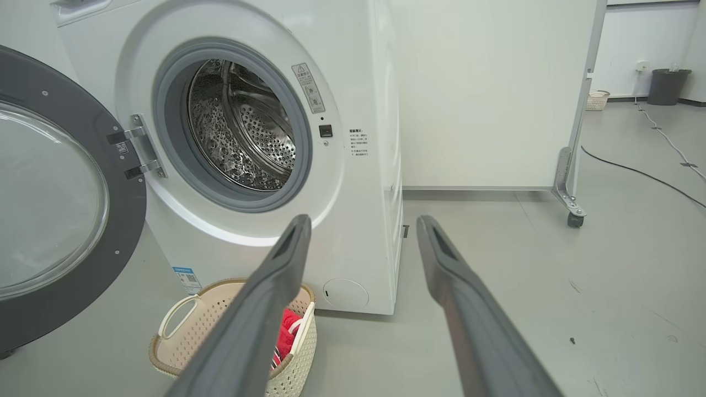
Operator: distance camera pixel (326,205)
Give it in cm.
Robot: 48 centimeters.
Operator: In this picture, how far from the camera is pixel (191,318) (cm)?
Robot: 52 centimeters.
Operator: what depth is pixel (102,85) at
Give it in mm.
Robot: 448 millimeters.
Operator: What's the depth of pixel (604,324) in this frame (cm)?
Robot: 52 centimeters.
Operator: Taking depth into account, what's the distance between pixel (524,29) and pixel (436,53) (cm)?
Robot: 23 centimeters.
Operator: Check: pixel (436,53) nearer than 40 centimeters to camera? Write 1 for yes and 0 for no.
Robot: 0
